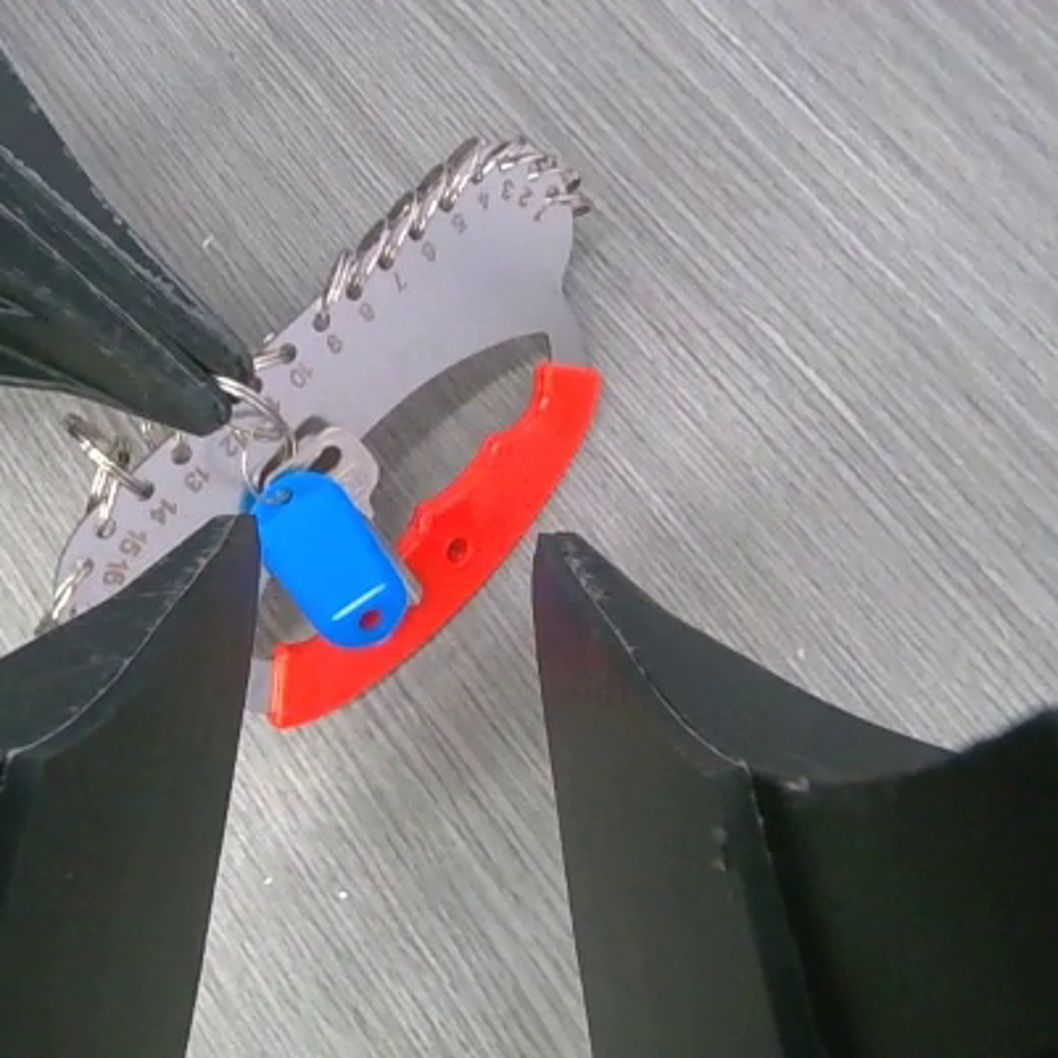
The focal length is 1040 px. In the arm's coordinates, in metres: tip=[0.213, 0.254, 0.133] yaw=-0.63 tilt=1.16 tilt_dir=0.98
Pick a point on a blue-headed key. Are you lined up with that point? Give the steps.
Blue-headed key: at (331, 552)
Spot straight below the gripper: (431, 624)
Error right in the image ≈ -0.018 m
Error up in the image ≈ 0.010 m
Image right, in the arm's axes = (cos(yaw), sin(yaw)) = (cos(-0.63), sin(-0.63)) = (0.808, -0.589)
Image up, in the arm's axes = (-sin(yaw), cos(yaw)) = (0.589, 0.808)
Move = error right · image right + error up · image up = -0.018 · (0.808, -0.589) + 0.010 · (0.589, 0.808) = (-0.009, 0.019) m
New position = tip + move = (0.213, 0.254) + (-0.009, 0.019) = (0.204, 0.273) m
Distance to move = √((-0.009)² + 0.019²) = 0.021 m
Lined up (within 0.02 m)? 0.021 ≥ 0.02, so no
